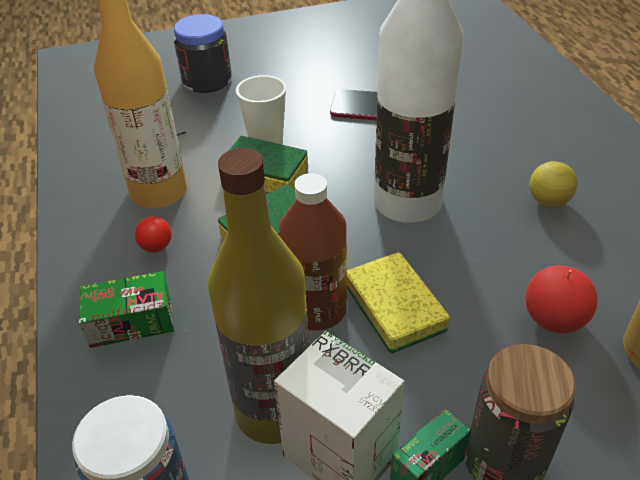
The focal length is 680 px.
- What's the length of the vector from the jar at pixel (202,53) to the spot at pixel (604,234)?
- 62.2 centimeters
- Please report the distance between the lens and the ball at pixel (153,234).
- 79.8 centimeters
- Checking: how far is the sponge at pixel (396,302) from my camera right now?
- 72.7 centimeters
- What is the true 3D distance from the ball at pixel (153,234) to the bottle at pixel (255,298)?
- 33.1 centimeters
- Tell me the distance from the viewpoint to the spot at pixel (96,45).
- 120.6 centimeters
- how much farther is the jar at pixel (202,53) compared to the bottle at pixel (255,298)
- 52.5 centimeters
